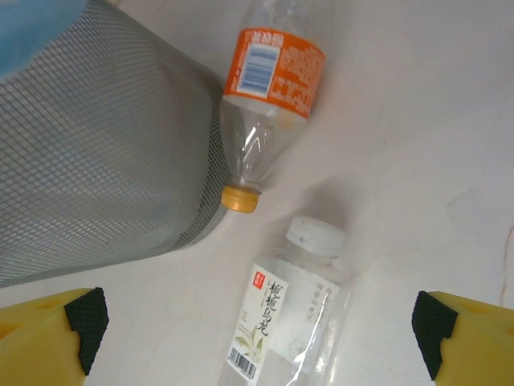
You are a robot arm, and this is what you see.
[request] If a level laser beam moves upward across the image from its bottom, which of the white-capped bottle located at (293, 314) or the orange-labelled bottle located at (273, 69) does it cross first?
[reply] the white-capped bottle
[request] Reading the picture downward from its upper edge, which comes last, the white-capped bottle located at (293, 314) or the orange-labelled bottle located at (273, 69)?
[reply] the white-capped bottle
